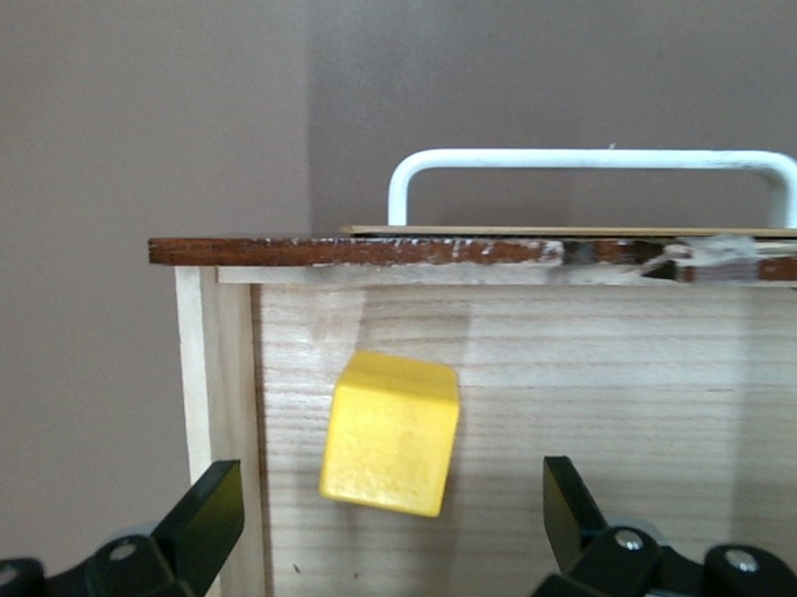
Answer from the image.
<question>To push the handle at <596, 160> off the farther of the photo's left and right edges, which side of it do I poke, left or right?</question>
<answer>right</answer>
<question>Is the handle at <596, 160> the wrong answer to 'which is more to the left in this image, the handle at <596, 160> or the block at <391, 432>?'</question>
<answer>yes</answer>
